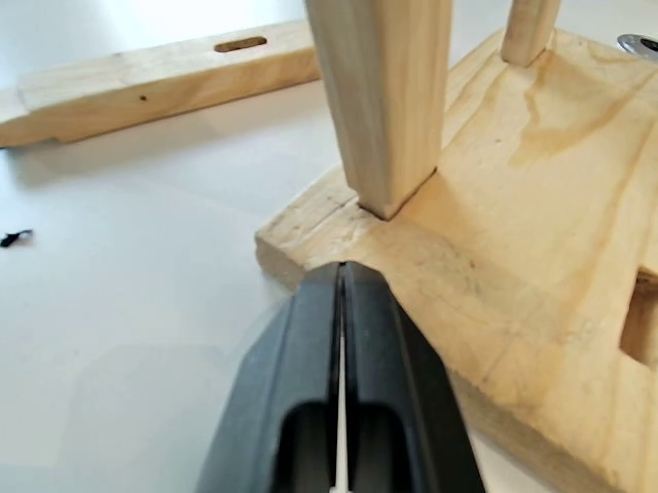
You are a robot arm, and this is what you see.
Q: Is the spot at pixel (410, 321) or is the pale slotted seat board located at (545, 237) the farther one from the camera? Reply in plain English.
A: For the spot at pixel (410, 321) versus the pale slotted seat board located at (545, 237), the deeper object is the pale slotted seat board located at (545, 237).
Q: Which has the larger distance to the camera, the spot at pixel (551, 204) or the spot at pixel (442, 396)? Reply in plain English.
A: As for the spot at pixel (551, 204) and the spot at pixel (442, 396), the farther away is the spot at pixel (551, 204).
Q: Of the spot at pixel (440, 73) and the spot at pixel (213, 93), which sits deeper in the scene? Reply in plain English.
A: Of the spot at pixel (440, 73) and the spot at pixel (213, 93), the more remote from the camera is the spot at pixel (213, 93).
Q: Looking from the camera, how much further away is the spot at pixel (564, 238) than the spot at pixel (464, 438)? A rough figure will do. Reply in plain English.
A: Depth-wise, the spot at pixel (564, 238) exceeds the spot at pixel (464, 438) by 2 inches.
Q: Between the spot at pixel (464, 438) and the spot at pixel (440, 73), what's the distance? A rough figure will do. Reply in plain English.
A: The spot at pixel (464, 438) and the spot at pixel (440, 73) are 4 inches apart.
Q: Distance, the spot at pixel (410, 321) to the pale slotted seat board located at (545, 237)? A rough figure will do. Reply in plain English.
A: distance from the spot at pixel (410, 321) to the pale slotted seat board located at (545, 237) is roughly 3 inches
